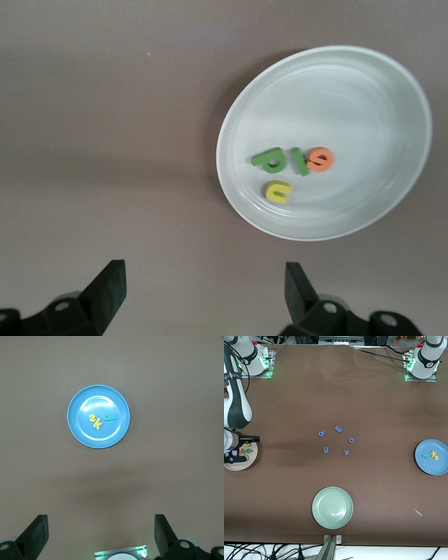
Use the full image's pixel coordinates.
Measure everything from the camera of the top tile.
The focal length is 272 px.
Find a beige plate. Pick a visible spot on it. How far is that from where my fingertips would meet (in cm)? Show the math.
Where the fingertips would meet: pixel (207, 267), depth: about 16.4 cm
Beige plate: pixel (364, 91), depth: about 24.5 cm
Forward = object depth - fingertip depth = 24.5 - 16.4 = 8.1 cm
Right of the fingertips: about 13.7 cm
Down from the fingertips: about -13.0 cm
Straight-line distance = sqrt(forward^2 + right^2 + down^2) = sqrt(8.1^2 + 13.7^2 + (-13.0)^2) = 20.5 cm
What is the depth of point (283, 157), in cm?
27.2
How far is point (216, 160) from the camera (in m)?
0.257
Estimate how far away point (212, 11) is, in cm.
22.5
